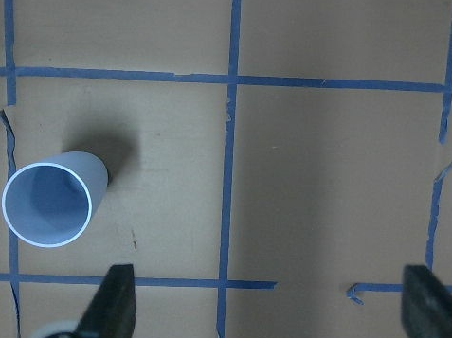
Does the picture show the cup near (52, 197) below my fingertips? no
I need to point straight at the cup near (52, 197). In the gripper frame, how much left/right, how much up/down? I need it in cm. left: 20.2, down: 6.0
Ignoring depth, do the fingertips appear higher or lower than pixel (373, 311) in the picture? higher
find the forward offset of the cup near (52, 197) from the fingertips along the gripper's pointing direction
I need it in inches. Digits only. 11.6
